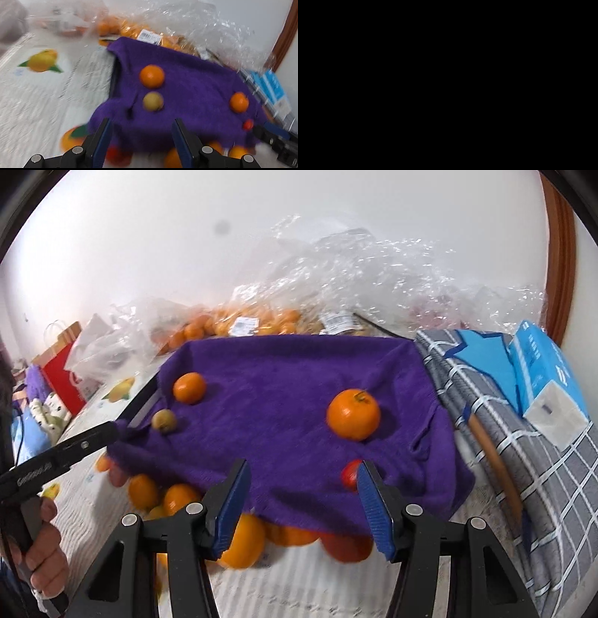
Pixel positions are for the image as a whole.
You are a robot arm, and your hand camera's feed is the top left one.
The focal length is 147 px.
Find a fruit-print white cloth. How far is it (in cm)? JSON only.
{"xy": [25, 97], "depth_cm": 15.5}
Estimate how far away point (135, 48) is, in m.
0.287
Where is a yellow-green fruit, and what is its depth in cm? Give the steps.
Location: (153, 101)
Edges: (142, 101), (163, 101)
Size in the image = 163 - 142 = 21 px
Actual size ≈ 2.8 cm
Depth = focal length * actual size / size in the image = 147 * 2.8 / 21 = 19.6 cm
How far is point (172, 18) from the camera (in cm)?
39.4
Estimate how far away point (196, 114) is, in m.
0.223
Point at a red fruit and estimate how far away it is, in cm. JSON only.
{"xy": [248, 124], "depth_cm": 21.7}
